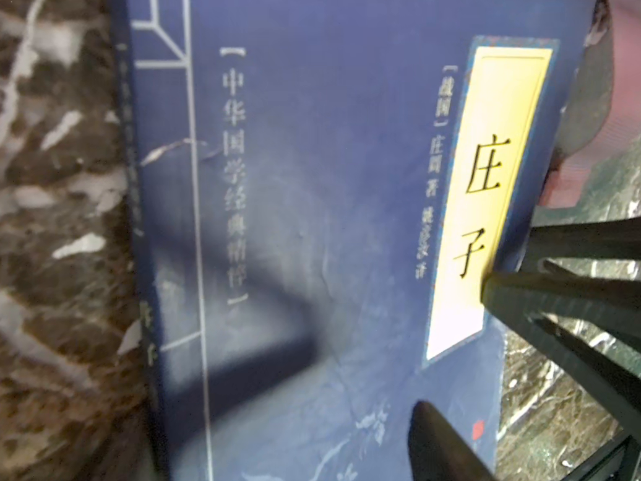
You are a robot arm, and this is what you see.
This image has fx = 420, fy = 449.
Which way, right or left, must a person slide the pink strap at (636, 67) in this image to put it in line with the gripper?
Left.
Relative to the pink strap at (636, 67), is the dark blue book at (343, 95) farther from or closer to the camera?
Closer.
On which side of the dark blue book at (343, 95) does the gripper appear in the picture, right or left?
Left.
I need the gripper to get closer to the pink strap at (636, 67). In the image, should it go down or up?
Up.
